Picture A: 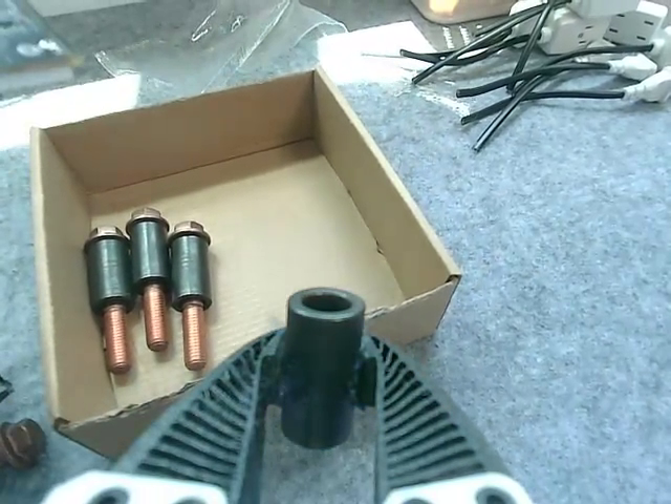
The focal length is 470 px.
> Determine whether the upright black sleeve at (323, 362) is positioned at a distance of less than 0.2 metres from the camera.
Yes
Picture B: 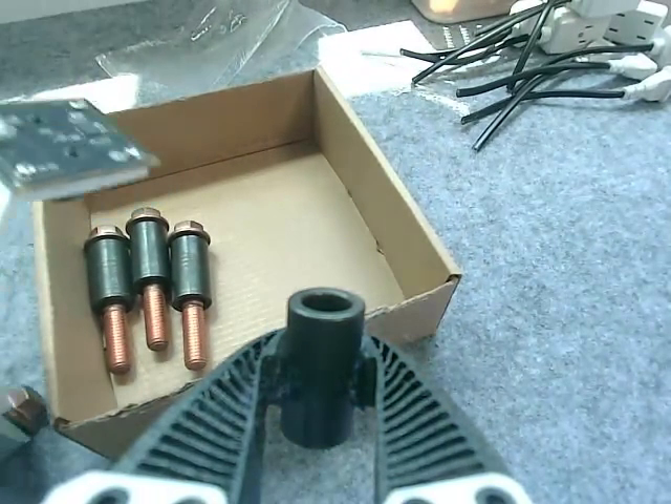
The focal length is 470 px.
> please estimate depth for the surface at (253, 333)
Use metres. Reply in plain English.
Approximately 0.223 metres.
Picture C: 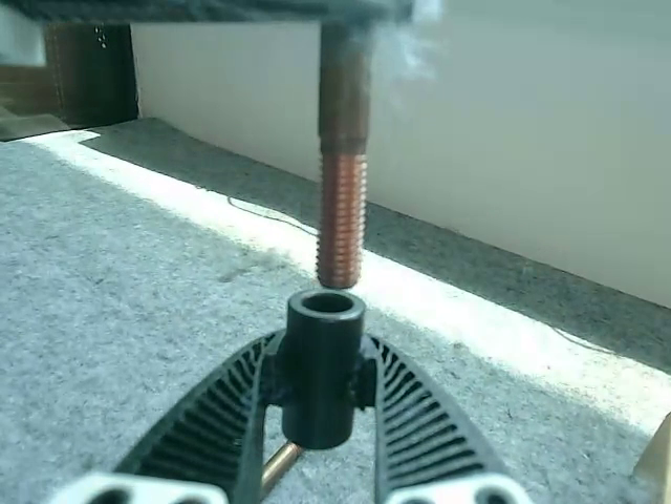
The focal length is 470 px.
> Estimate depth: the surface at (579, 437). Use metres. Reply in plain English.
Somewhere near 0.283 metres.
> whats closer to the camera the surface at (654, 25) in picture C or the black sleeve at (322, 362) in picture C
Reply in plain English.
The black sleeve at (322, 362) in picture C is nearer.
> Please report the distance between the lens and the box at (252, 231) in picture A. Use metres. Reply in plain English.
Maybe 0.259 metres.
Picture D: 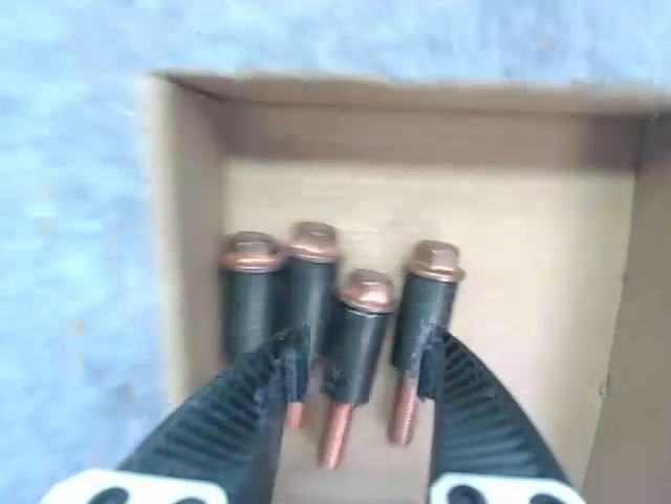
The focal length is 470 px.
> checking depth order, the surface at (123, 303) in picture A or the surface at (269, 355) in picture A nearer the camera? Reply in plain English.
The surface at (269, 355) in picture A sits closer.
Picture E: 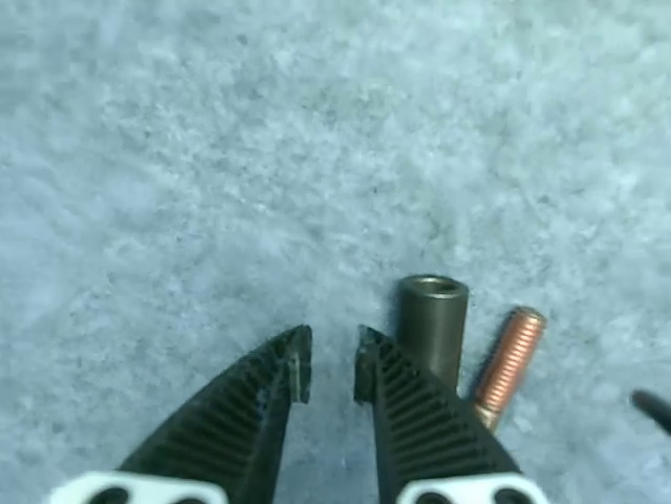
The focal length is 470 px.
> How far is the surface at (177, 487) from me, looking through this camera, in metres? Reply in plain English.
Looks like 0.072 metres.
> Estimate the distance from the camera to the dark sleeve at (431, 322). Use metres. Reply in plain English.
Approximately 0.114 metres.
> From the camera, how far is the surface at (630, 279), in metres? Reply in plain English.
It's 0.124 metres away.
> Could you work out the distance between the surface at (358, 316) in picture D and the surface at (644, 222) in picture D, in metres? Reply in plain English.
Roughly 0.108 metres in a straight line.
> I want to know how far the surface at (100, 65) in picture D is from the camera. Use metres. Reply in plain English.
It's roughly 0.159 metres from the lens.
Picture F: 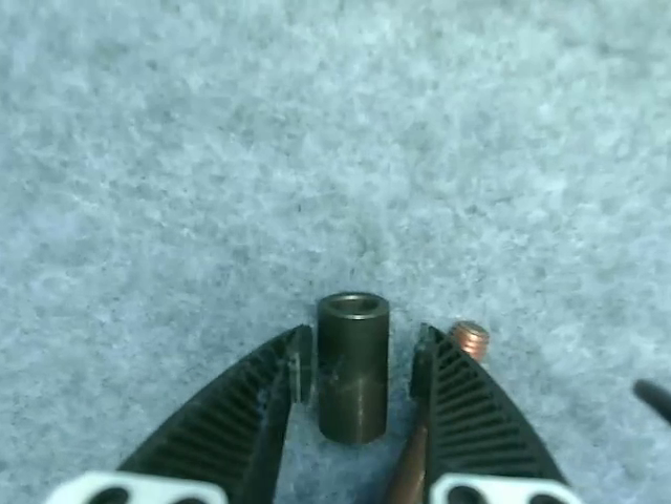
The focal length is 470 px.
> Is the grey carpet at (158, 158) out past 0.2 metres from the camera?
No
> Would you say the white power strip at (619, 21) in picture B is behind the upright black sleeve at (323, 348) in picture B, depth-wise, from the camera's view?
Yes
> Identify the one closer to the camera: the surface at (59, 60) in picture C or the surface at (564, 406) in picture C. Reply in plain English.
The surface at (564, 406) in picture C, by the look of it.
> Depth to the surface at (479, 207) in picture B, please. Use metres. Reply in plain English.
0.279 metres.
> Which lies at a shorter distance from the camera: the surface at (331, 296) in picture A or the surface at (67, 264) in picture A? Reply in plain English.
The surface at (331, 296) in picture A, I think.
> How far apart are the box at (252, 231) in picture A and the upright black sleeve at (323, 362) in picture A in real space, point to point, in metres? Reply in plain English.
Around 0.157 metres, point to point.
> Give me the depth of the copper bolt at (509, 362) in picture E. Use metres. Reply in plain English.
Close to 0.126 metres.
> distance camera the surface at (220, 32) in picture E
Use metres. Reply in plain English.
Roughly 0.116 metres.
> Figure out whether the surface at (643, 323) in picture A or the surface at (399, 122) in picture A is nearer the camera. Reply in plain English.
Going with the surface at (643, 323) in picture A.
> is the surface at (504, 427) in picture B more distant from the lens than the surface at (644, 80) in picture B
No
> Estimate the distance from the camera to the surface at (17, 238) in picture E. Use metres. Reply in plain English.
0.136 metres.
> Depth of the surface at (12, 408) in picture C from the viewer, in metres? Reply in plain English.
Somewhere near 0.257 metres.
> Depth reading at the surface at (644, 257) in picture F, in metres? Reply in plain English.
0.116 metres, roughly.
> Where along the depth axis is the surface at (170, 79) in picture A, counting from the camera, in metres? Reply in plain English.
The depth is 0.338 metres.
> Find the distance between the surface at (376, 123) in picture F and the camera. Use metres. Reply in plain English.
It's 0.113 metres away.
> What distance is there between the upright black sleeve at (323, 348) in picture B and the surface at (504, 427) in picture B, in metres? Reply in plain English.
About 0.131 metres.
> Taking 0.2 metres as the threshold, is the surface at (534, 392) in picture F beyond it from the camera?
No
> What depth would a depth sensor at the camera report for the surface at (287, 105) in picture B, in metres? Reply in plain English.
Its depth is about 0.277 metres.
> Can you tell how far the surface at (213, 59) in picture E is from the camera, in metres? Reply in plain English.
I'd say 0.118 metres.
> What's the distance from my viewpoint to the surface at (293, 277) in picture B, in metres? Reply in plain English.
I'd say 0.242 metres.
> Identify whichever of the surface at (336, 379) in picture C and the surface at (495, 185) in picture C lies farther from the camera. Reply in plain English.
The surface at (495, 185) in picture C is the more distant one.
